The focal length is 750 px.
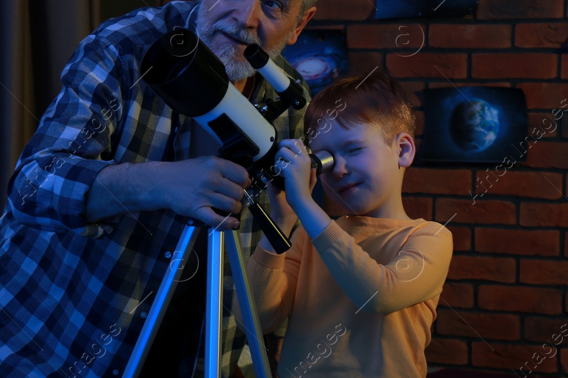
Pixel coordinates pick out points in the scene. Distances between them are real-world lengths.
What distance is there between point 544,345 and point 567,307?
13 cm

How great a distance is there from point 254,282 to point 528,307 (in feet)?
4.18

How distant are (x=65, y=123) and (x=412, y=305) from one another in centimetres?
62

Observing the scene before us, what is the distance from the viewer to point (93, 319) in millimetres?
1331

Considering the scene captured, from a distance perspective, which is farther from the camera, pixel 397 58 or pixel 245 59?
pixel 397 58

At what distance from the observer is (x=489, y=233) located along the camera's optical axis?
225cm

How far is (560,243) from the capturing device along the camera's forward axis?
2201mm

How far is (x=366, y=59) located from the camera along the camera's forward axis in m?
2.34

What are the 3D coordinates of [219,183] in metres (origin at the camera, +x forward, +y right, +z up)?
(0.96, -0.08, 0.01)

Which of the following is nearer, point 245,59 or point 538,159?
point 245,59

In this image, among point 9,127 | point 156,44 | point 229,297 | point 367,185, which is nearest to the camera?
point 156,44

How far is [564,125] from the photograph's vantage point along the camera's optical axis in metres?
2.18

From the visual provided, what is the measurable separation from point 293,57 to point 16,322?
1316mm

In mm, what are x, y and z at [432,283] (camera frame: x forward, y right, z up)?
(1173, 231, -146)

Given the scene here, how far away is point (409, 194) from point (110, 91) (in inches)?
49.9

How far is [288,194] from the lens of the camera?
42.8 inches

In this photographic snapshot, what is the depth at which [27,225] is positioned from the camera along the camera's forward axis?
121 cm

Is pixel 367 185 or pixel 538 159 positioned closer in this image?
pixel 367 185

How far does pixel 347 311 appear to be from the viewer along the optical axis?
1.23m

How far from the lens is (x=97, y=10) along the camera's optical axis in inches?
95.9

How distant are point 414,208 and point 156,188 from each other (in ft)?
4.64

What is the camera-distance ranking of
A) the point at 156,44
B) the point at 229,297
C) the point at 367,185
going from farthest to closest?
the point at 229,297 > the point at 367,185 > the point at 156,44

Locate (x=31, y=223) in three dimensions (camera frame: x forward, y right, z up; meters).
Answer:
(1.18, -0.40, -0.05)
